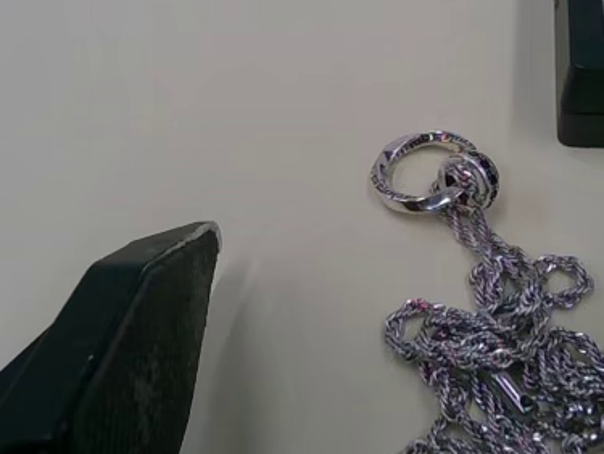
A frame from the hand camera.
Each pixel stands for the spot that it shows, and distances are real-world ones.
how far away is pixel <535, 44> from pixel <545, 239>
The distance is about 5.0 cm.
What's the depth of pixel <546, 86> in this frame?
Depth: 12.6 cm.
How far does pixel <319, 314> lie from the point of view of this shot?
The camera is 10.9 cm from pixel <319, 314>.
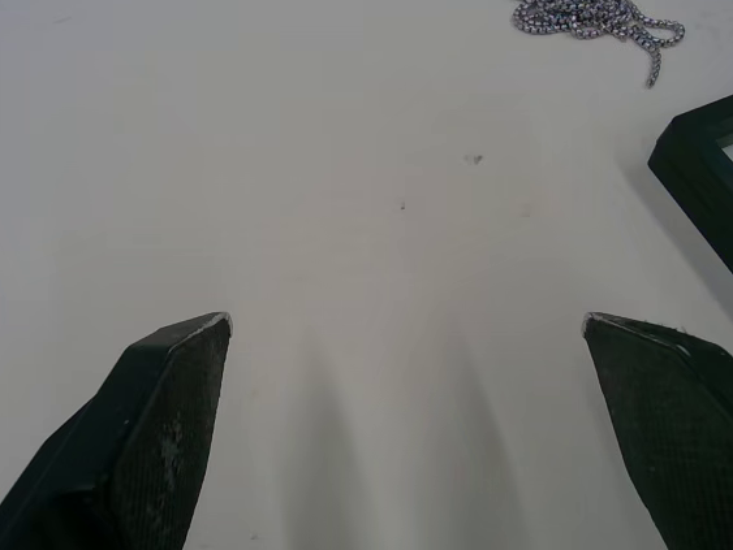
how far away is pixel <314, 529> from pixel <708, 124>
The distance is about 15.8 cm.
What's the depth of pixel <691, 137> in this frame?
Depth: 14.7 cm.
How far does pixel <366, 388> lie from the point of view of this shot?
The camera is 14.0 cm from pixel <366, 388>.
